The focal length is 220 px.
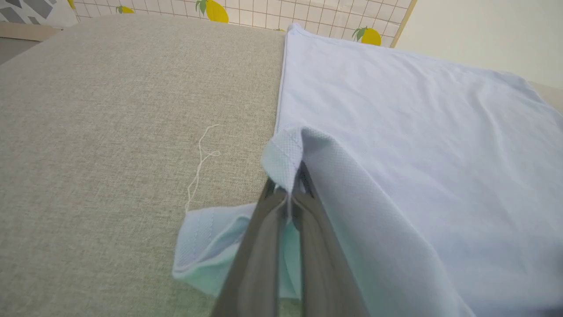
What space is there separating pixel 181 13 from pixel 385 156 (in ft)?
2.997

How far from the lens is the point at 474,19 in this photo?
0.903 m

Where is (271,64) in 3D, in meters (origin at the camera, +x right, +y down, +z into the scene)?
(-0.012, -0.105, 0.261)

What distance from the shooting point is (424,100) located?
9.99 inches

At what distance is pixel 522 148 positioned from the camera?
0.722ft

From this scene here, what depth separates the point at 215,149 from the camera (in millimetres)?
166

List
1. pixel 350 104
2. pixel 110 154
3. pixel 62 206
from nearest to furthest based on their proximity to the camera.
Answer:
pixel 62 206 → pixel 110 154 → pixel 350 104

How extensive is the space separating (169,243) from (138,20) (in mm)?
352

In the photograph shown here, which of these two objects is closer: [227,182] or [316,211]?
[316,211]

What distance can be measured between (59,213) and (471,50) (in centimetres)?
147.5

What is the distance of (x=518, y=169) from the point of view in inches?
7.79

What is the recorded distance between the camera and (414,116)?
22.9 cm

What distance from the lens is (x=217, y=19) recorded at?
31.35 inches

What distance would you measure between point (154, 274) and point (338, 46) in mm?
353

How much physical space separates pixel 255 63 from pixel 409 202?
215mm

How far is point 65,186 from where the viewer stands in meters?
0.136

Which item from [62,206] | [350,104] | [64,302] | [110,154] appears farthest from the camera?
[350,104]

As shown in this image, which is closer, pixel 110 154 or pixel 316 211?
pixel 316 211

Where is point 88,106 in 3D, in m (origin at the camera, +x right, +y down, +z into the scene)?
(-0.170, -0.038, 0.182)

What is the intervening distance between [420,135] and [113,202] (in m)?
0.260

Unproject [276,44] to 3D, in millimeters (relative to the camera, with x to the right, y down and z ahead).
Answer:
(-8, -148, 301)

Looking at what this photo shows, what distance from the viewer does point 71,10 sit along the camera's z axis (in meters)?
0.797

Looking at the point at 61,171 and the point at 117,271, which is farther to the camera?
the point at 61,171
